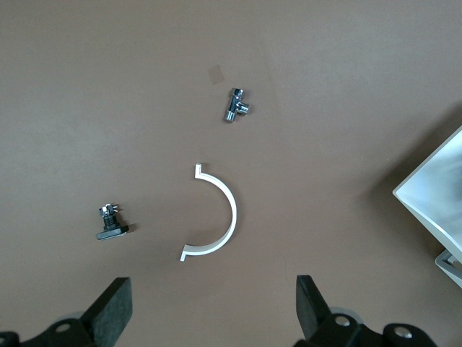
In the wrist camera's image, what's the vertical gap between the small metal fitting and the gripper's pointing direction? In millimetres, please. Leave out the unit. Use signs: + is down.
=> -161
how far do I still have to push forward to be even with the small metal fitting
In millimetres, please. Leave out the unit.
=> 357
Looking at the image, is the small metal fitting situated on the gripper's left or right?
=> right
